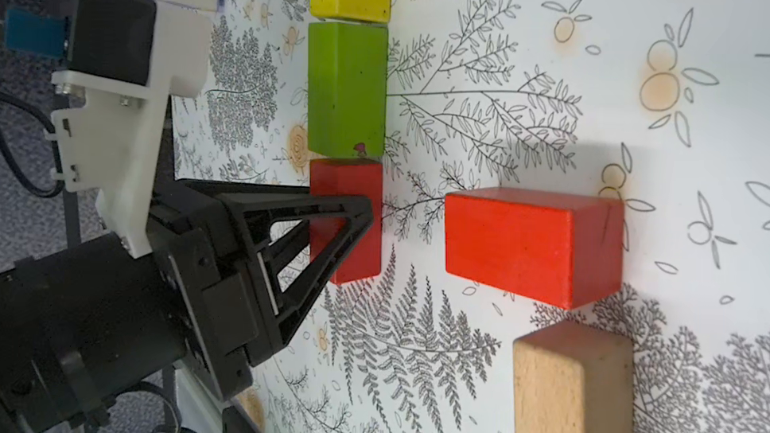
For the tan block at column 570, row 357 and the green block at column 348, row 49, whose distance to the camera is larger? the green block
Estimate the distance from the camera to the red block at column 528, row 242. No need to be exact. 7 in
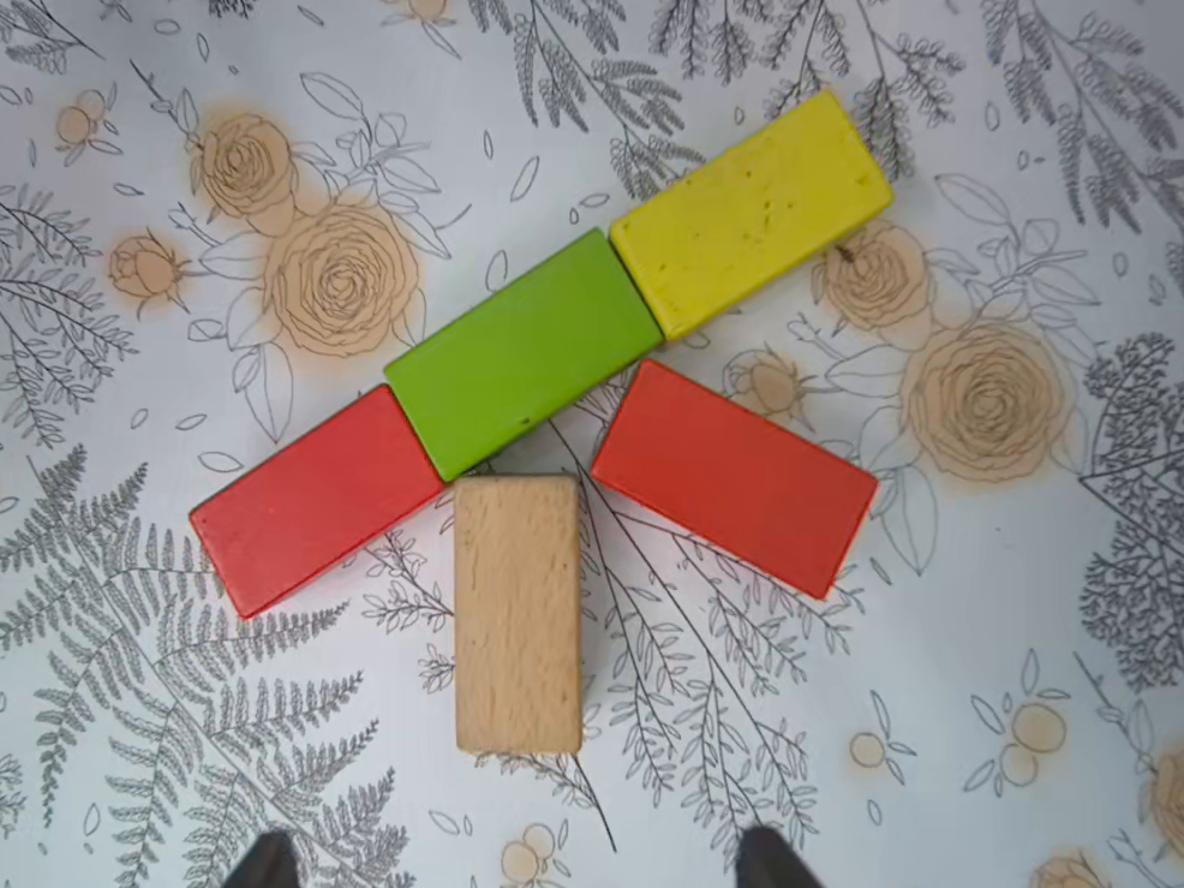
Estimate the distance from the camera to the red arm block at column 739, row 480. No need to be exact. 7 in
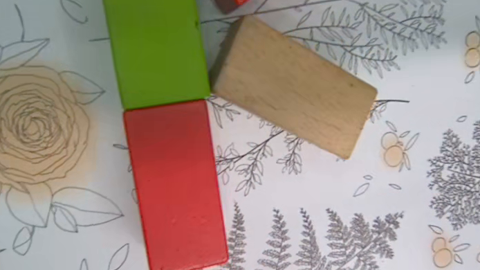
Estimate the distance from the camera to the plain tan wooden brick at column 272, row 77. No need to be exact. 7 in
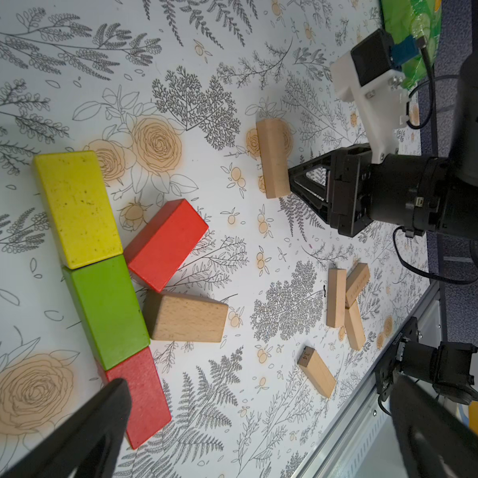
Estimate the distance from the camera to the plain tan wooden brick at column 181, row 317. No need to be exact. 8 in
